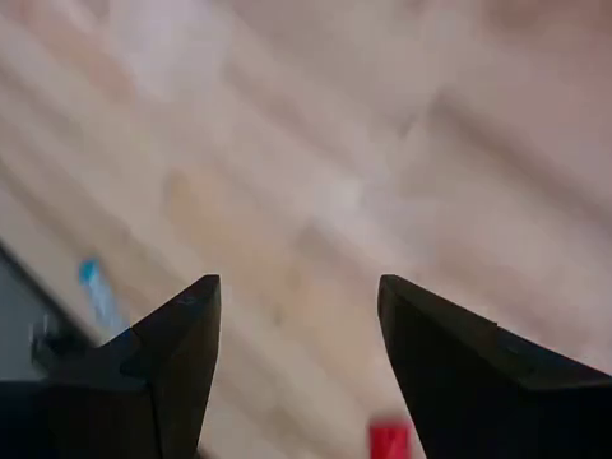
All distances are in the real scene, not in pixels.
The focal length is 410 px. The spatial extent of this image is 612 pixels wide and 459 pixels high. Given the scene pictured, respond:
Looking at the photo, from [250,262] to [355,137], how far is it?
140mm

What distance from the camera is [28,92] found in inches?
16.62

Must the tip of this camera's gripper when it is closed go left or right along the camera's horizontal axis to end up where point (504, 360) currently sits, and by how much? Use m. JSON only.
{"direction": "right", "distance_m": 0.030}

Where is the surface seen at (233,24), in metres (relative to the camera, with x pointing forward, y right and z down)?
(0.337, -0.060, -0.169)

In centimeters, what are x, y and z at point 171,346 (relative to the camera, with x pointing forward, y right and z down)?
(6.5, -2.2, 1.9)

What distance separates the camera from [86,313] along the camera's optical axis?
0.443 metres

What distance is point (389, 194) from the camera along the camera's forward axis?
320mm

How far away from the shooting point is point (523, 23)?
0.905ft

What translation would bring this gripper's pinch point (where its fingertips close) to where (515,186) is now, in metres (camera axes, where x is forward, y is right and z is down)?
(0.183, 0.140, -0.047)

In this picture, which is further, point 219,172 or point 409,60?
point 219,172

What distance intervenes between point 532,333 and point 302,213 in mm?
187

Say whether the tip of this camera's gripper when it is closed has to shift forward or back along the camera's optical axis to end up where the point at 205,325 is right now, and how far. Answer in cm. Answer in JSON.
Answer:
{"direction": "back", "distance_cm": 2.6}

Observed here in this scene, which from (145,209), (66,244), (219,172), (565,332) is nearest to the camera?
(565,332)

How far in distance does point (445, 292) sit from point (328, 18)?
22.3 cm

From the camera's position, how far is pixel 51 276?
1.486ft

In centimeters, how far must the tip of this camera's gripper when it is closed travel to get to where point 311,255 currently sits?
23.9

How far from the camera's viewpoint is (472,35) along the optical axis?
11.24 inches

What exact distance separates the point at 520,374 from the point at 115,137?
0.412 meters

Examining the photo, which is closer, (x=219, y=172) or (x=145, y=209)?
(x=219, y=172)

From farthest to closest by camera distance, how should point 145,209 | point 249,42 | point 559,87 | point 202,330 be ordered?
point 145,209, point 249,42, point 559,87, point 202,330

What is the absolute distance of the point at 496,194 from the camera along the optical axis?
297 millimetres

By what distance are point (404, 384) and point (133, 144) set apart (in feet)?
1.203

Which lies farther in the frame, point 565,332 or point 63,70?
point 63,70

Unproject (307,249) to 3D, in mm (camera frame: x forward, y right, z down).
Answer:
(349, 1, 16)

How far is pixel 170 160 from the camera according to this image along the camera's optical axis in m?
0.377

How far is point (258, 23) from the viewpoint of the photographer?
330 mm

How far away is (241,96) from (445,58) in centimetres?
15.8
